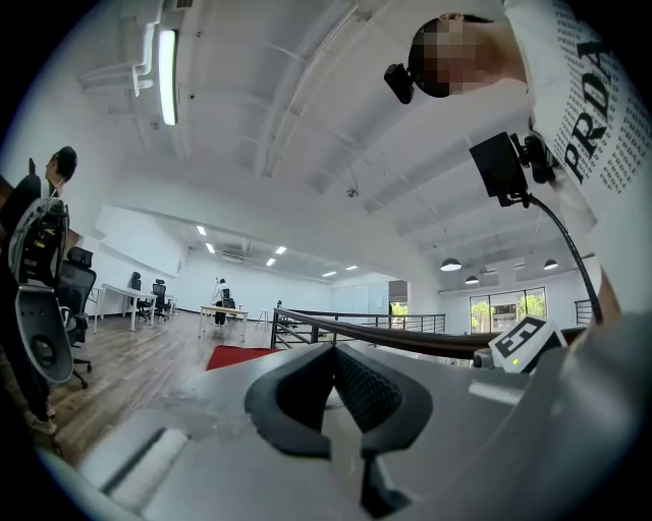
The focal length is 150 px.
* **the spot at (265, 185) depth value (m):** 2.50
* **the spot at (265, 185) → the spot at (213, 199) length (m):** 0.94
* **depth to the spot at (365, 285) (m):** 5.56
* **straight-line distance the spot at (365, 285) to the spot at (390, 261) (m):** 1.83
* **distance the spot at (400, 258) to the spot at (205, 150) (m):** 5.13
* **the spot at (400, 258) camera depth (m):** 4.23
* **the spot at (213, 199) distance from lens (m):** 2.01
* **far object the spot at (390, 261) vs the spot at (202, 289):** spot at (202, 289)
